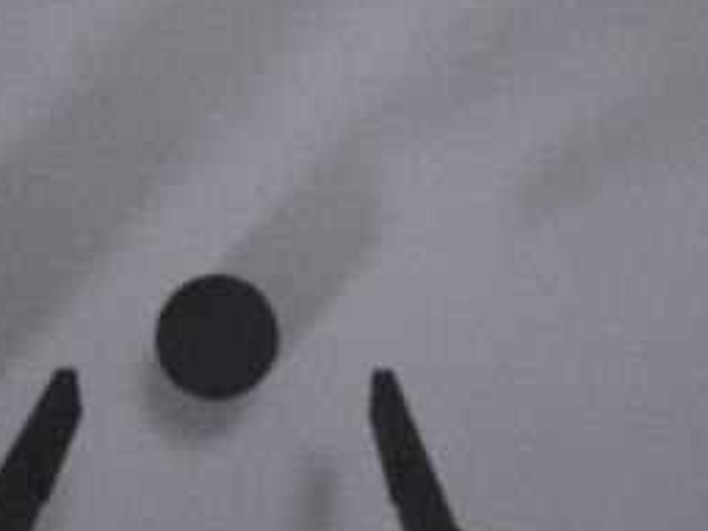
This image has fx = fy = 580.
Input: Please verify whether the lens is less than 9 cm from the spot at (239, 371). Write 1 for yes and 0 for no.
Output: 0
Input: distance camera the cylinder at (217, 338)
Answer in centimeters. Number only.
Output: 19.3
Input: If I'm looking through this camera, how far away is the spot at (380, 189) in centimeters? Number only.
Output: 23.9
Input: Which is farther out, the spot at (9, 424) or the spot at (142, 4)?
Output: spot at (142, 4)
